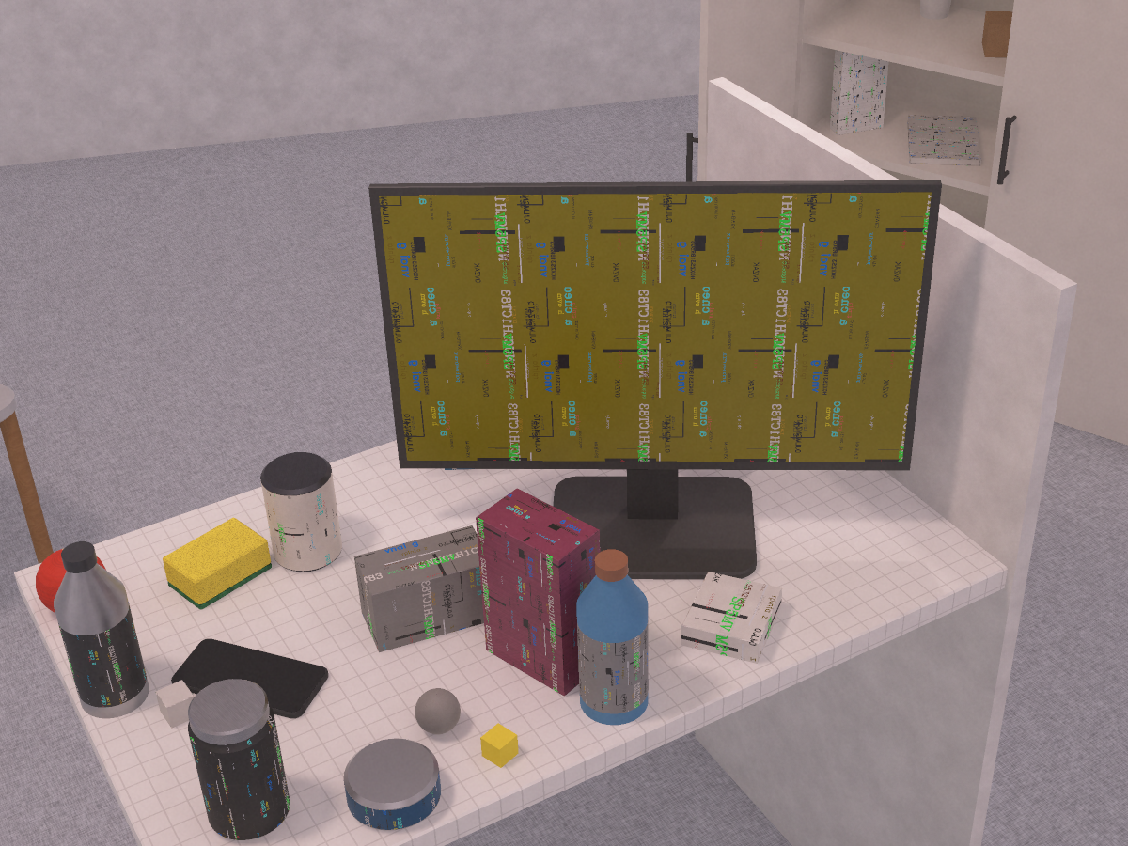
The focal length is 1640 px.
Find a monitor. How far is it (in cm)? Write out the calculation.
Pixel: (656, 342)
Edge pixels: (390, 382), (920, 379)
Size in the image = √((920 - 390)² + (382 - 379)²) = 530 px
True size ≈ 53.8 cm
Depth = focal length · true size / size in the image = 1640 · 53.8 / 530 = 166.5 cm
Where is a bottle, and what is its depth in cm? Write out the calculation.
Pixel: (613, 643)
Edge pixels: (577, 638), (648, 635)
Size in the image = √((648 - 577)² + (638 - 635)²) = 71 px
True size ≈ 6.5 cm
Depth = focal length · true size / size in the image = 1640 · 6.5 / 71 = 150.1 cm
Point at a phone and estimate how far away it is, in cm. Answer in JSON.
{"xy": [258, 666], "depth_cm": 161.1}
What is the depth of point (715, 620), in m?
1.617
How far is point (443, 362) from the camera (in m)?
1.664
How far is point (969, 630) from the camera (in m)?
1.807
